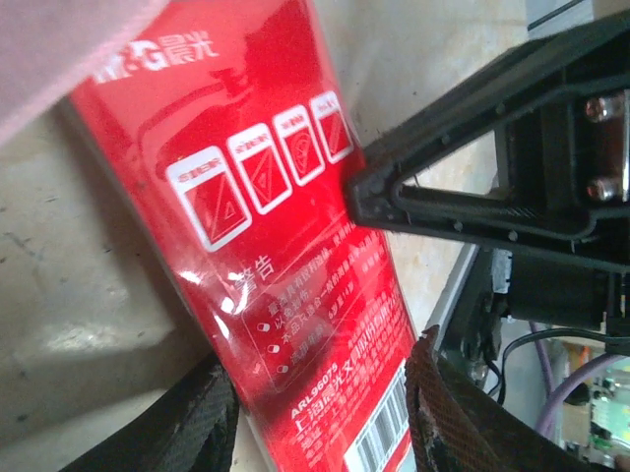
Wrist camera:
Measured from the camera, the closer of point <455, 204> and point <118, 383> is point <118, 383>.
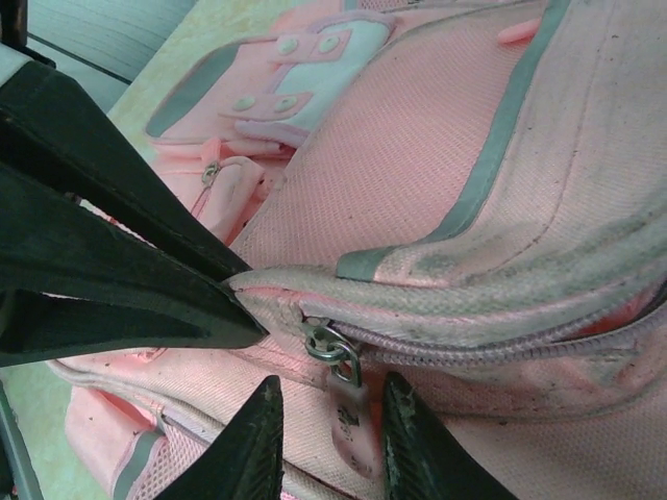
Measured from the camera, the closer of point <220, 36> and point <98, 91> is point <220, 36>.
